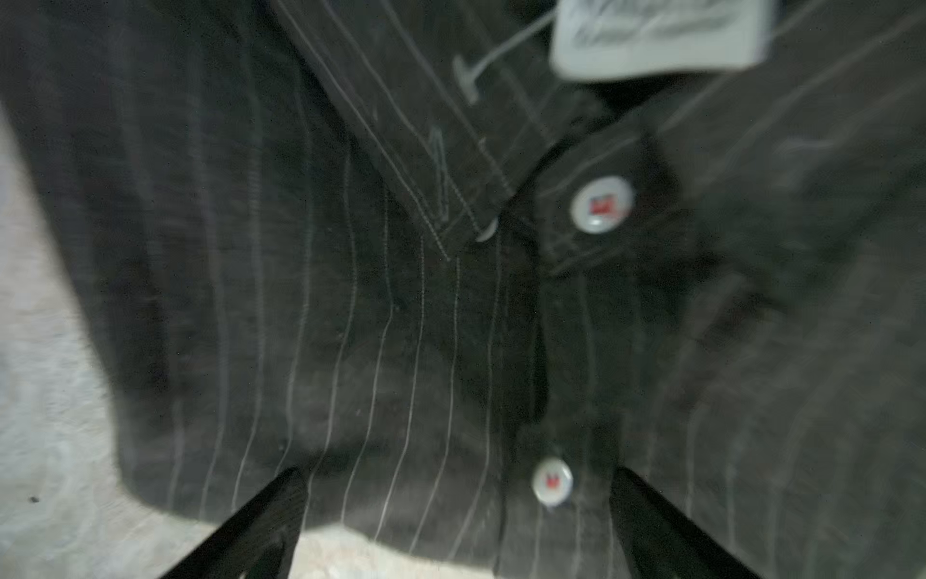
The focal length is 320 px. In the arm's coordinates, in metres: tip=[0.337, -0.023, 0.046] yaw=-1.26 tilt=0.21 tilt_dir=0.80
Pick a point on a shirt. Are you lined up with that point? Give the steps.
Shirt: at (275, 172)
Where the gripper would land: (457, 459)
Error right in the picture ≈ -0.048 m
Error up in the picture ≈ 0.080 m
Picture right, in the arm's axes = (cos(yaw), sin(yaw)) = (cos(-1.26), sin(-1.26)) = (0.306, -0.952)
Picture up, in the arm's axes = (-sin(yaw), cos(yaw)) = (0.952, 0.306)
Move = error right × picture right + error up × picture up = -0.048 × (0.306, -0.952) + 0.080 × (0.952, 0.306) = (0.061, 0.070) m
Goal = tip + move = (0.337, -0.023) + (0.061, 0.070) = (0.398, 0.047) m
Length of the move = √(0.061² + 0.070²) = 0.093 m
Lined up (within 0.02 m)? 0.093 ≥ 0.02, so no
